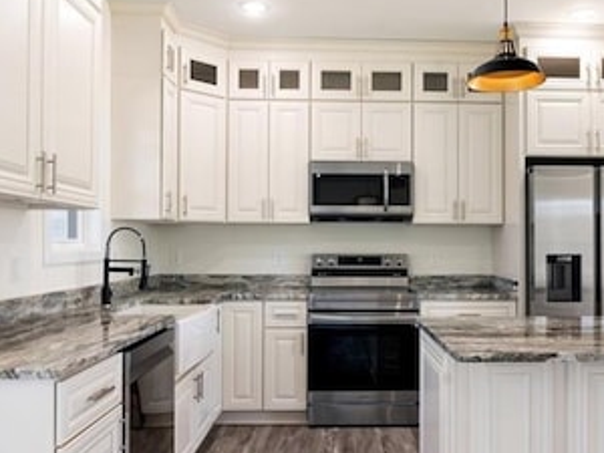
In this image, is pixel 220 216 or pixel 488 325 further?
pixel 220 216

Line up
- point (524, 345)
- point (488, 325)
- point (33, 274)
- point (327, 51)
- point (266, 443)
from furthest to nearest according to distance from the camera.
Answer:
point (327, 51), point (266, 443), point (33, 274), point (488, 325), point (524, 345)

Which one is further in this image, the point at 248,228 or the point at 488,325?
the point at 248,228

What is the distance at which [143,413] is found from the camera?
2.16m

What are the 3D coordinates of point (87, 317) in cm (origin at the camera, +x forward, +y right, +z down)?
(263, -98, 43)

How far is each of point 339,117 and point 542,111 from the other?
1.40m

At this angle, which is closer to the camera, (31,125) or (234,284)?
(31,125)

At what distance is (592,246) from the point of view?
132 inches

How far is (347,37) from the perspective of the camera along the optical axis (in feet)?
12.6

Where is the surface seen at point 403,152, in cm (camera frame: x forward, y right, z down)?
(387, 75, -53)

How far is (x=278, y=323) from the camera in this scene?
368 centimetres

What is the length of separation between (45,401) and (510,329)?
1601mm

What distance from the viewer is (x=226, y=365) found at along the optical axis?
367cm

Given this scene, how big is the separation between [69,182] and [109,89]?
61.2 inches

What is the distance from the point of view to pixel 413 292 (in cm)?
370

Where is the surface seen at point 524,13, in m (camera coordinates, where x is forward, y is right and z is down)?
(3.32, 1.41, -1.34)

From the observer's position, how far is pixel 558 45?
140 inches

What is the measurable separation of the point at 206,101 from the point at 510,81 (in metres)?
2.29

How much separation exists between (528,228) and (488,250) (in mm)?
759

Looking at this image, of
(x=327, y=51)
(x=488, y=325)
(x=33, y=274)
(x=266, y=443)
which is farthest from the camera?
(x=327, y=51)

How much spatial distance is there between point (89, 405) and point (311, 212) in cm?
236

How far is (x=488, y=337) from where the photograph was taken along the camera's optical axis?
1.91 metres

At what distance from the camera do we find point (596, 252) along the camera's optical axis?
132 inches
